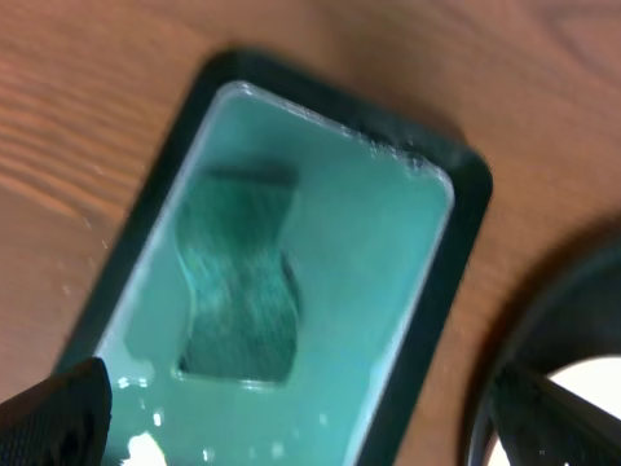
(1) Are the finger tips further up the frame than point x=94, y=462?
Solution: yes
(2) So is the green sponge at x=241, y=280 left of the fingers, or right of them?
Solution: left
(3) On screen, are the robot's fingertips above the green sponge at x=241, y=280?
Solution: no
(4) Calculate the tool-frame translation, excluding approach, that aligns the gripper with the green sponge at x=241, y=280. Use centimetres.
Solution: 3.8 to the left; 7.0 down
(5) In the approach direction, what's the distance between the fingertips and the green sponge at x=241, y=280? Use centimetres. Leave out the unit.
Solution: 15.3
